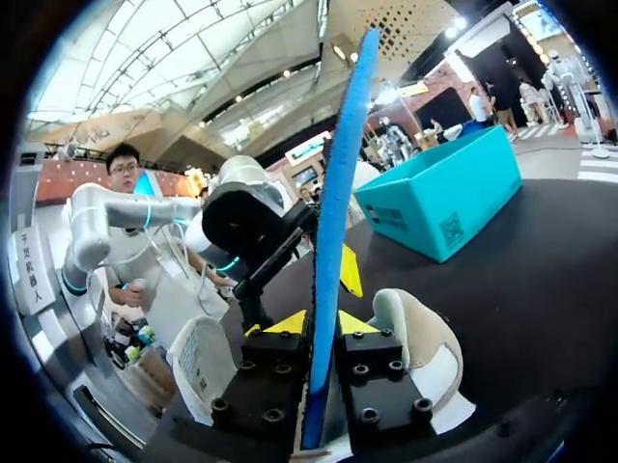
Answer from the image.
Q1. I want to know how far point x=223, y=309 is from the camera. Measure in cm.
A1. 81.1

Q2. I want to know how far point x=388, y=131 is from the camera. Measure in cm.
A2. 370.9

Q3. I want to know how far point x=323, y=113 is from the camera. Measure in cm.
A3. 604.0

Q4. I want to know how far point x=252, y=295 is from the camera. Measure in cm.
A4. 21.4

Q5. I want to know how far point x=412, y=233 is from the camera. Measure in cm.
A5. 33.5

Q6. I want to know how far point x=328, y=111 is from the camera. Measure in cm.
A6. 603.0

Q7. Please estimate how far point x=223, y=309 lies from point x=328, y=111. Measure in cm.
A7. 702.4

